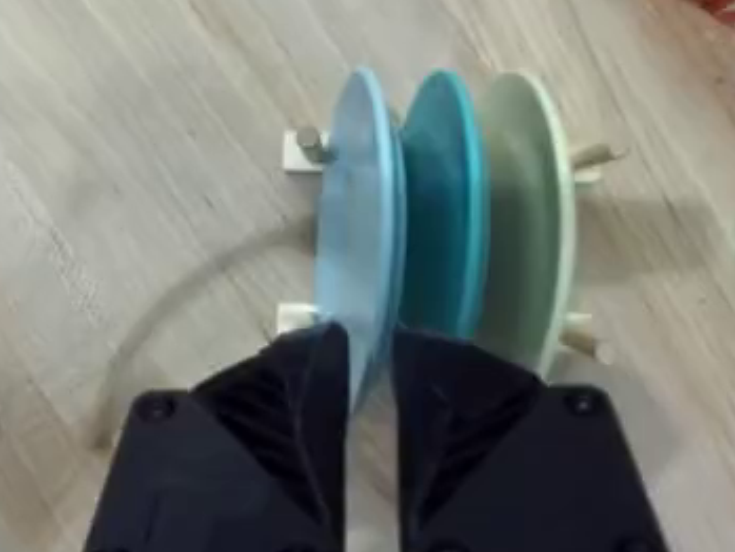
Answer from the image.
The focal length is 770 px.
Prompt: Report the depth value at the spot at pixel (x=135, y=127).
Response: Its depth is about 31.5 centimeters.

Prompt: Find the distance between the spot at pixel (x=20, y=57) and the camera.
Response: 31.2 centimeters, roughly.

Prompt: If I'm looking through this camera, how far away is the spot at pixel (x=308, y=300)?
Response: Looks like 32.0 centimeters.

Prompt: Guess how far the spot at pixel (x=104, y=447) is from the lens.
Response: 32.2 centimeters or so.

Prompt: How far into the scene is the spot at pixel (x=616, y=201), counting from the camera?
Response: Depth: 32.3 centimeters.

